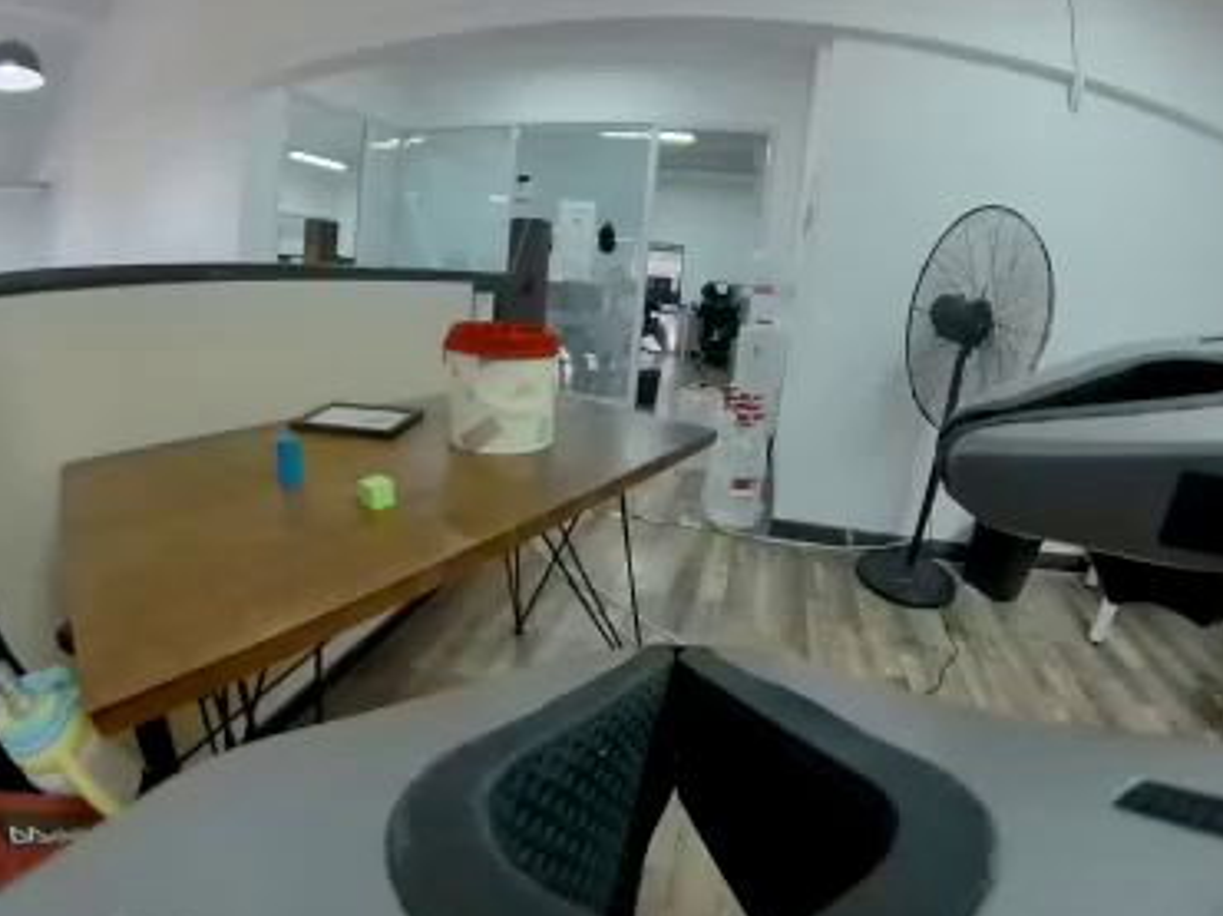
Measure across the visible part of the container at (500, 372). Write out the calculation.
Actual size ≈ 17.0 cm
Opposite edges: (451, 386), (556, 386)
Apparent size = 556 − 451 = 105 px
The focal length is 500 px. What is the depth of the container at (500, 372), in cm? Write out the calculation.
Depth = focal length × actual size ÷ apparent size = 500 × 17.0 ÷ 105 = 81.0 cm
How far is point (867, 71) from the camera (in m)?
1.699
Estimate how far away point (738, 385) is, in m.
3.197
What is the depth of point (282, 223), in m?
3.088
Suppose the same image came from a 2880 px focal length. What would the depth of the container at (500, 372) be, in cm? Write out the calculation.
Depth = focal length × actual size ÷ apparent size = 2880 × 17.0 ÷ 105 = 466.3 cm
